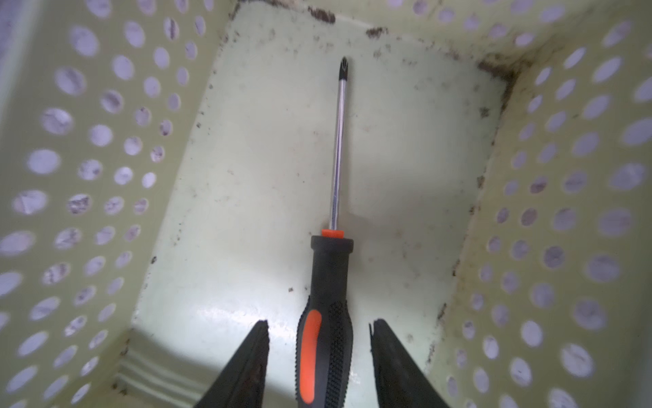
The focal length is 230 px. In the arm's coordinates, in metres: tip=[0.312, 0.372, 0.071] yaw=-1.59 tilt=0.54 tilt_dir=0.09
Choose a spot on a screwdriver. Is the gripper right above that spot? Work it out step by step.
Screwdriver: pixel (326, 283)
Where the gripper would land: (326, 308)
Offset right in the picture ~ 0.000 m
Offset up in the picture ~ 0.012 m
Picture right, in the arm's axes = (cos(yaw), sin(yaw)) = (cos(-1.59), sin(-1.59)) = (-0.019, -1.000)
Picture up, in the arm's axes = (-sin(yaw), cos(yaw)) = (1.000, -0.019)
Move = offset right * picture right + offset up * picture up = 0.000 * (-0.019, -1.000) + 0.012 * (1.000, -0.019) = (0.012, 0.000) m
Target = tip + move = (0.312, 0.372) + (0.012, 0.000) = (0.324, 0.372) m
Length of the move = sqrt(0.012**2 + 0.000**2) = 0.012 m
Lined up (within 0.02 m)? 0.012 < 0.02, so yes
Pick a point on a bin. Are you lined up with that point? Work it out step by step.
Bin: pixel (105, 148)
Where the gripper would land: (326, 308)
Offset right in the picture ~ -0.099 m
Offset up in the picture ~ 0.073 m
Picture right, in the arm's axes = (cos(yaw), sin(yaw)) = (cos(-1.59), sin(-1.59)) = (-0.019, -1.000)
Picture up, in the arm's axes = (-sin(yaw), cos(yaw)) = (1.000, -0.019)
Move = offset right * picture right + offset up * picture up = -0.099 * (-0.019, -1.000) + 0.073 * (1.000, -0.019) = (0.075, 0.098) m
Target = tip + move = (0.312, 0.372) + (0.075, 0.098) = (0.387, 0.470) m
Length of the move = sqrt(0.075**2 + 0.098**2) = 0.123 m
Lined up (within 0.02 m)? 0.123 >= 0.02, so no
